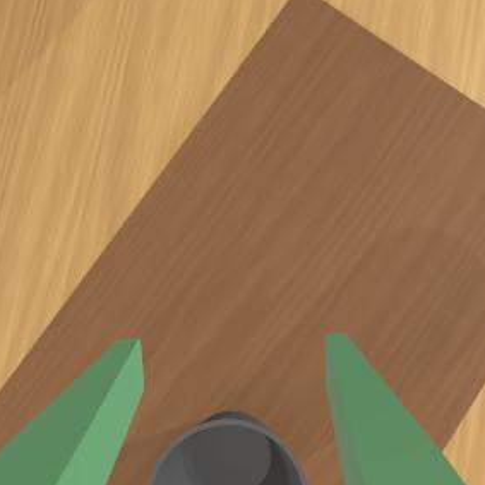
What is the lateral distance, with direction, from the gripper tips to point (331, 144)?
58 mm right, more or less.
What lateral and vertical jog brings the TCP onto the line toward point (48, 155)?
159 mm left and 19 mm up.
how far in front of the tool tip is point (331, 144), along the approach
Looks like 326 mm.
